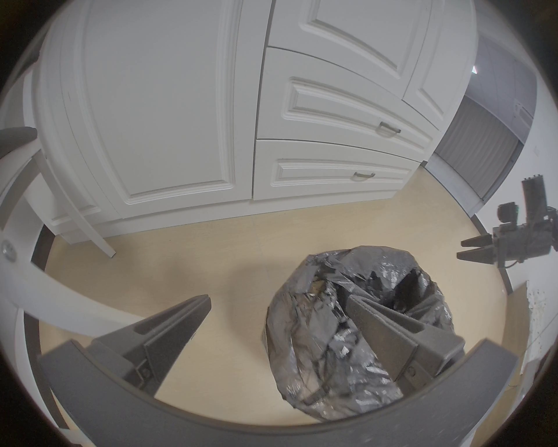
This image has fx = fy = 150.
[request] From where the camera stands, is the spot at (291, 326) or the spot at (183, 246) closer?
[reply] The spot at (291, 326)
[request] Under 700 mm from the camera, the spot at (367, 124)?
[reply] Yes
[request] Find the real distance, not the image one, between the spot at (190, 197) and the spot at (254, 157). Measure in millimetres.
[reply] About 194 mm
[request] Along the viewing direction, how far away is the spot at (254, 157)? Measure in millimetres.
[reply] About 335 mm
